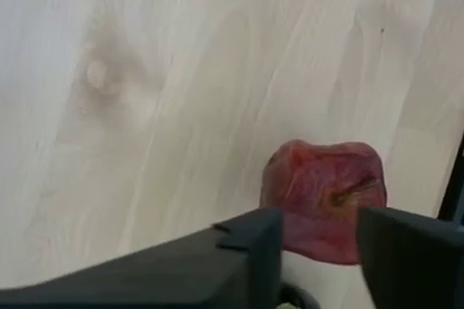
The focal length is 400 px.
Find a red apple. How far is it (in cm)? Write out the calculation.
Position in the image: (322, 181)
Edges: (320, 259), (325, 145)
Size in pixels = √((325 - 320)² + (259 - 145)²) = 114 px
Actual size ≈ 5.1 cm
Depth = focal length × actual size / size in pixels = 400 × 5.1 / 114 = 17.9 cm
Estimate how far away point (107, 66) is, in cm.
22.1
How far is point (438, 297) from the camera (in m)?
0.068
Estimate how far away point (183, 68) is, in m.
0.229
